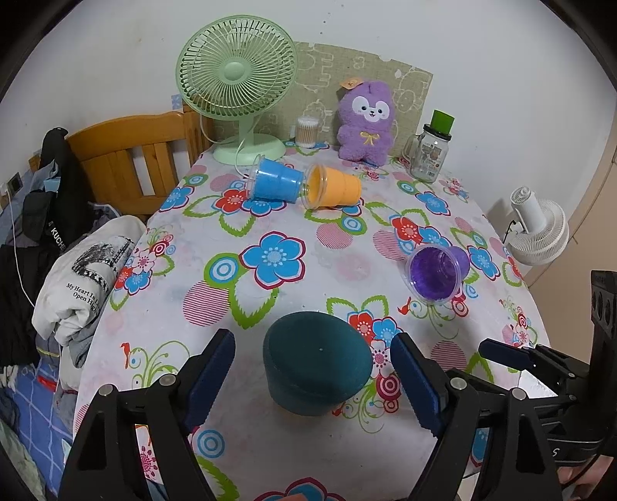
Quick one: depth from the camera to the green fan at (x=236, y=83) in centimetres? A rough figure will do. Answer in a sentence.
The depth of the green fan at (x=236, y=83) is 29 centimetres.
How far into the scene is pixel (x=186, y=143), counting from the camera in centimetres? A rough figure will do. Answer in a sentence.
Along the camera's viewing axis, pixel (x=186, y=143) is 55 centimetres out.
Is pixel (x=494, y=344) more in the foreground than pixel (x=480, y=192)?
yep
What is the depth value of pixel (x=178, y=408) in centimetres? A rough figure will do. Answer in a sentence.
Along the camera's viewing axis, pixel (x=178, y=408) is 6 centimetres out.
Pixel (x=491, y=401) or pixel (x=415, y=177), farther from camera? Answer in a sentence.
Of pixel (x=491, y=401) and pixel (x=415, y=177), the more distant from the viewpoint is pixel (x=415, y=177).
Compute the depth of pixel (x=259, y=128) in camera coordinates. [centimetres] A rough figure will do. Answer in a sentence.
Relative to the camera, pixel (x=259, y=128) sits at a depth of 55 centimetres.
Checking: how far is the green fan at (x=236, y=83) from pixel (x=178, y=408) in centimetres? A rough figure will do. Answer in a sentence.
Between the green fan at (x=236, y=83) and pixel (x=178, y=408), the distance is 43 centimetres.
